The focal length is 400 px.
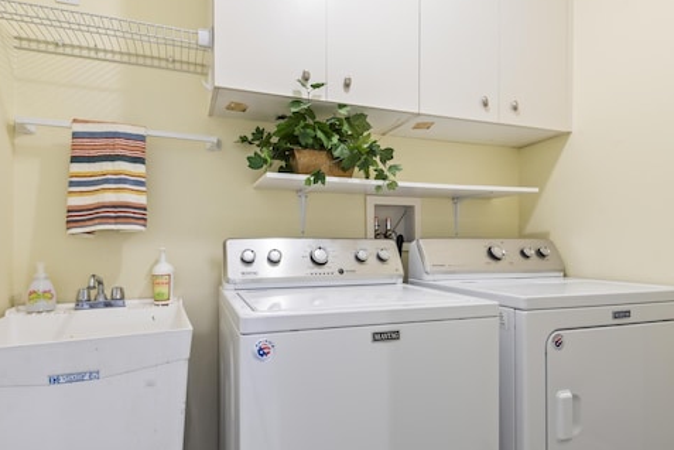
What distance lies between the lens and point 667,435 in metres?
1.35

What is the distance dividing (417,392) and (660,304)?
0.96m

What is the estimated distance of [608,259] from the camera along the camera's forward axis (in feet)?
5.73

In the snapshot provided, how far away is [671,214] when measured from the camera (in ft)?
4.97

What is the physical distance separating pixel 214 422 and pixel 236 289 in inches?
24.3

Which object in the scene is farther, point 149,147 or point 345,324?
point 149,147

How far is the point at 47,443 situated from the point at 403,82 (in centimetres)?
158

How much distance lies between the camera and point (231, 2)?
138 cm

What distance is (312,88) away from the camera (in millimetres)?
1460

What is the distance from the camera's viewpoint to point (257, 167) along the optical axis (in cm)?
150

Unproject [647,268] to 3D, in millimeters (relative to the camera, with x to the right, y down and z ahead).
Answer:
(1234, 173, 1589)

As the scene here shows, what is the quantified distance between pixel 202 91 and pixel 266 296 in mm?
943

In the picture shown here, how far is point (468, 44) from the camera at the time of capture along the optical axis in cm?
171

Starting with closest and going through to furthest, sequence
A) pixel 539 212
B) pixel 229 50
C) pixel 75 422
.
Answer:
pixel 75 422
pixel 229 50
pixel 539 212

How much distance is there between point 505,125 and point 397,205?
606 mm

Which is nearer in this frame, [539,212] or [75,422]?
[75,422]

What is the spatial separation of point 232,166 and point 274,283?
1.83 feet

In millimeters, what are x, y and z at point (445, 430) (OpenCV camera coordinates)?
(302, 572, 1095)

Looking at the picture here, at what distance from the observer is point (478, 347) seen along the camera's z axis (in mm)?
1140

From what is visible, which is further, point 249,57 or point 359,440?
point 249,57

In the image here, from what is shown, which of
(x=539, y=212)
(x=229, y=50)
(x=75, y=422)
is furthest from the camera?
(x=539, y=212)

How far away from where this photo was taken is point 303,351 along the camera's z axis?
98cm

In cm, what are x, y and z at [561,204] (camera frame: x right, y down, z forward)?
(111, -10, 198)
